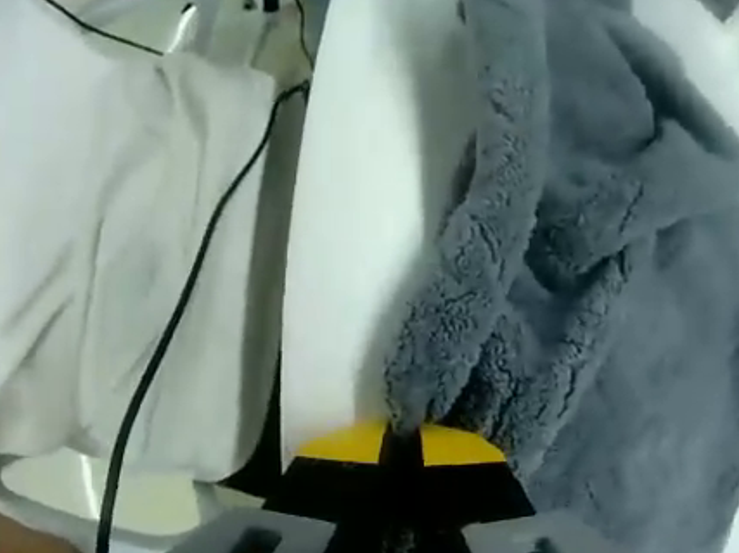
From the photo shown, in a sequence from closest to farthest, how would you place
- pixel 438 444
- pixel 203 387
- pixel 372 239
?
pixel 438 444, pixel 372 239, pixel 203 387

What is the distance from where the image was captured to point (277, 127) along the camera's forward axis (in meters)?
0.254

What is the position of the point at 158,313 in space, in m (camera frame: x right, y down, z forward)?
(-0.129, 0.024, 0.198)

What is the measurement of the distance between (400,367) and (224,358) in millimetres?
142

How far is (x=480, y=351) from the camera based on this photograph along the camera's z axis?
10.7 cm

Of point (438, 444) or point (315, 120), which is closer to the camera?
point (438, 444)

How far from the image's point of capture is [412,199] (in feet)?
0.472

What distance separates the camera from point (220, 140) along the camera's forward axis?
0.744ft

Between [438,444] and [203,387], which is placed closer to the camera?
[438,444]

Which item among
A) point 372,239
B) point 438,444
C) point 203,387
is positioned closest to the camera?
point 438,444

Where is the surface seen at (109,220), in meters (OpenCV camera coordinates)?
(-0.165, -0.033, 0.189)

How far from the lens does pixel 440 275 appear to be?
0.110m

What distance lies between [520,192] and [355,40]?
0.406 feet

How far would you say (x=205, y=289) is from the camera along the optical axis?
8.27 inches

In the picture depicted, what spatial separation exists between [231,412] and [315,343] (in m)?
0.124

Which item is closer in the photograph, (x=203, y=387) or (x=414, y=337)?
(x=414, y=337)

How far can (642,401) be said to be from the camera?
116 millimetres

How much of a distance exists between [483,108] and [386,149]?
49 millimetres

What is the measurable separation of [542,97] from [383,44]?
98 millimetres

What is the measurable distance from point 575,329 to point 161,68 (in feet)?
1.068

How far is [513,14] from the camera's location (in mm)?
105

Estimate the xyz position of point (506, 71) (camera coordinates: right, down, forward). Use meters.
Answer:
(0.047, -0.070, 0.106)

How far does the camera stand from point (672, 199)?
0.403ft
